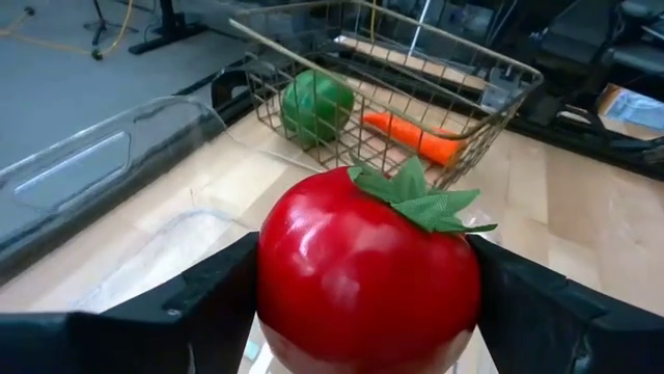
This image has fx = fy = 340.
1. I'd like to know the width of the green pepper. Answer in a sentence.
The span of the green pepper from edge to edge is 7.9 cm.
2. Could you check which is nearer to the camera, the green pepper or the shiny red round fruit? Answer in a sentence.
Depth-wise, of the green pepper and the shiny red round fruit, the nearer is the shiny red round fruit.
